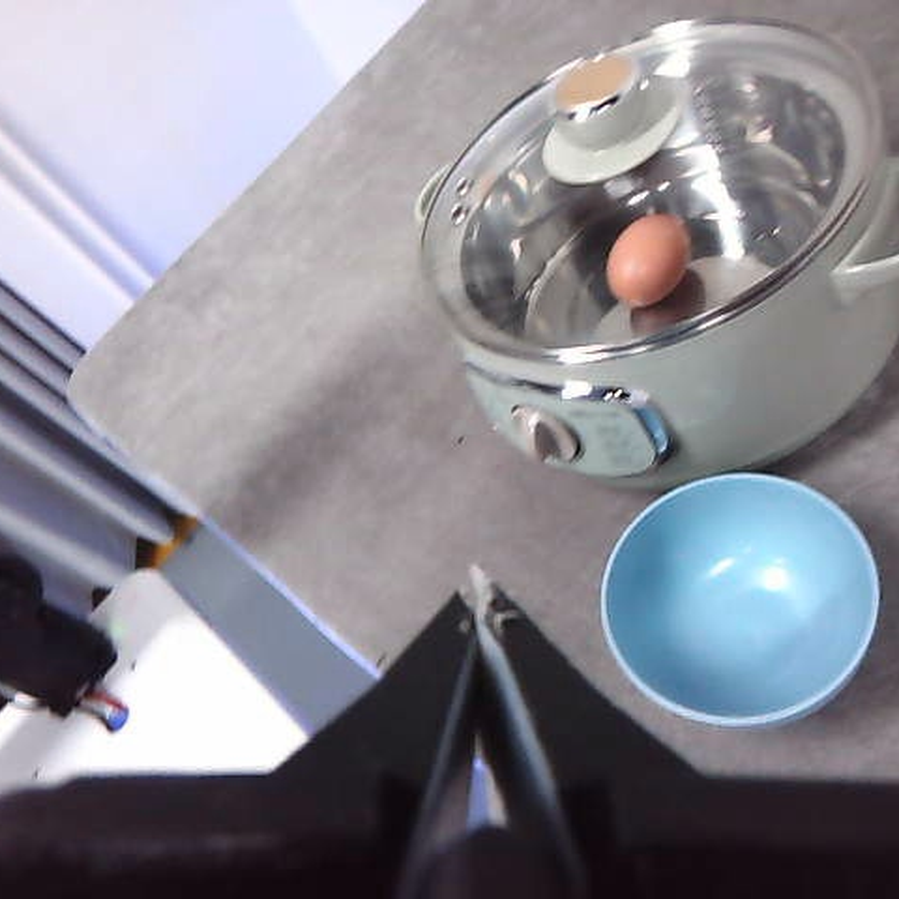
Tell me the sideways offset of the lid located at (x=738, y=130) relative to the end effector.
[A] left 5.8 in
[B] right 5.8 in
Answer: B
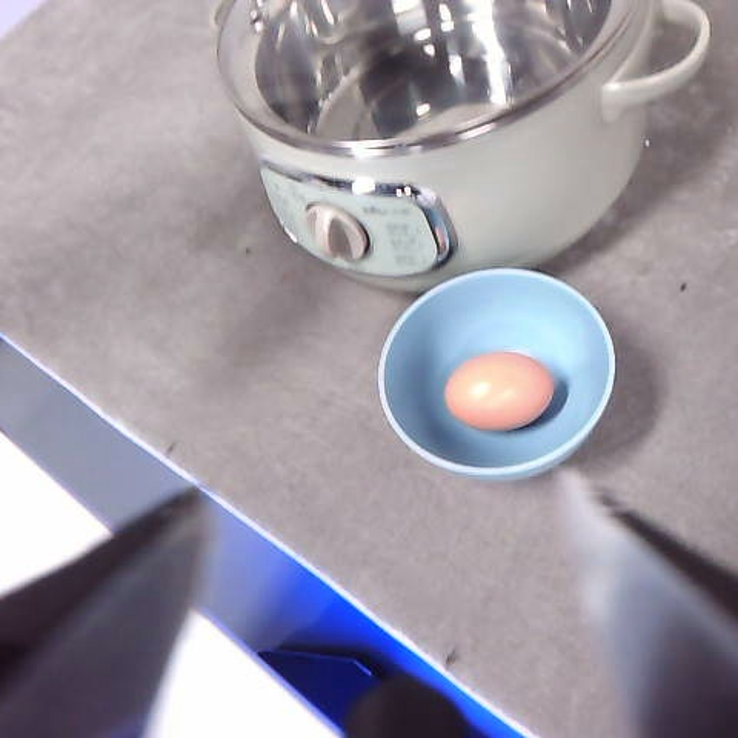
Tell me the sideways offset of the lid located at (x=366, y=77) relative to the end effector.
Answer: Left 0.7 in.
